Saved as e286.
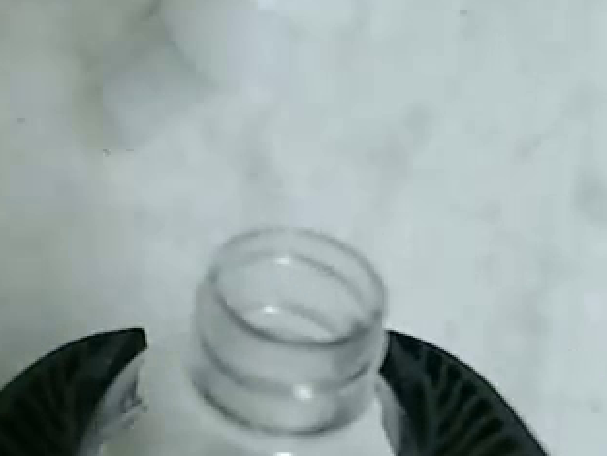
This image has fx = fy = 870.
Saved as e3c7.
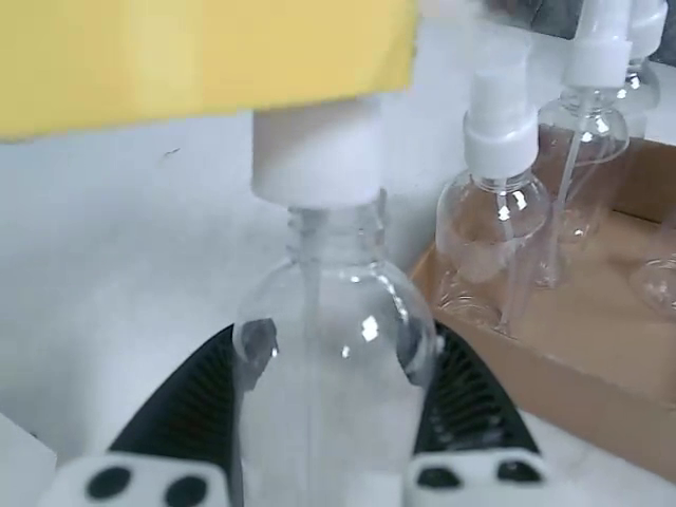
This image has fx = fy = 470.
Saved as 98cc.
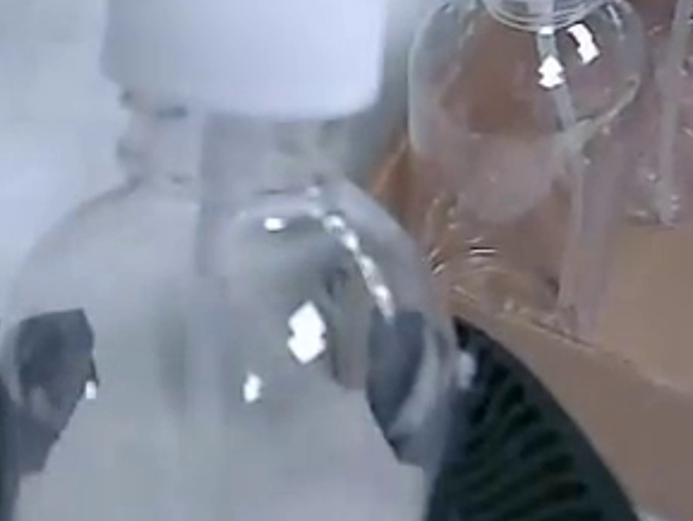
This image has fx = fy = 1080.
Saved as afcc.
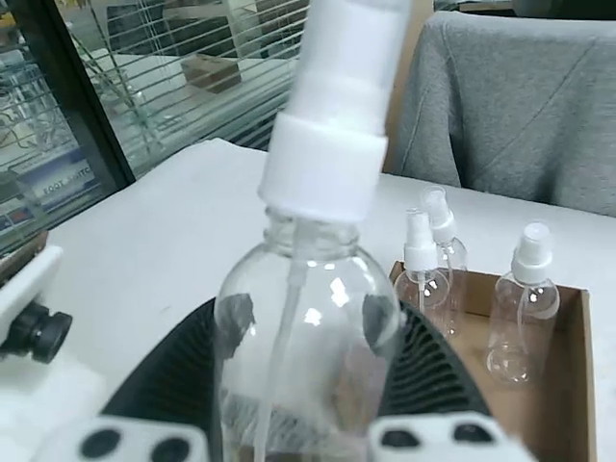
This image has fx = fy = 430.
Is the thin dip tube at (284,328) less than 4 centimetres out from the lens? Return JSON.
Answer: {"result": false}
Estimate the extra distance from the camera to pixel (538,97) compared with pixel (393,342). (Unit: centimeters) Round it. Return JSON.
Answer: {"result_cm": 33}
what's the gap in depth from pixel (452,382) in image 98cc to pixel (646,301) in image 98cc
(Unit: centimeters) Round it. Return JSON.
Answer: {"result_cm": 16}
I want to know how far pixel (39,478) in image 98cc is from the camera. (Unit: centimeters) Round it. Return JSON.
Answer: {"result_cm": 10}
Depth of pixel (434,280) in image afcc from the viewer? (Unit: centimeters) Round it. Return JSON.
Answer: {"result_cm": 29}
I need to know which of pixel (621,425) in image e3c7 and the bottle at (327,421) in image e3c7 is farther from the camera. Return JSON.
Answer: {"result": "pixel (621,425) in image e3c7"}
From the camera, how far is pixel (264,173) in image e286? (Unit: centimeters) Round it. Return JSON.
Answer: {"result_cm": 19}
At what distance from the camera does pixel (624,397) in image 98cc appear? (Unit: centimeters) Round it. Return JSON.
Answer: {"result_cm": 21}
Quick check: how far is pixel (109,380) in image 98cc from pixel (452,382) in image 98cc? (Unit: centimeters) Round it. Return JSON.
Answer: {"result_cm": 3}
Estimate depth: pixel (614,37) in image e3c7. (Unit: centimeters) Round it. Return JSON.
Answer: {"result_cm": 18}
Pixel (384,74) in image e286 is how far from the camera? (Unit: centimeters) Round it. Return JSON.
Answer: {"result_cm": 18}
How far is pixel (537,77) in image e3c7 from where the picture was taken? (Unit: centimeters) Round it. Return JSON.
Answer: {"result_cm": 42}
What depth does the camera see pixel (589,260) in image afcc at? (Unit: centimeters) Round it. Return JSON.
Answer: {"result_cm": 41}
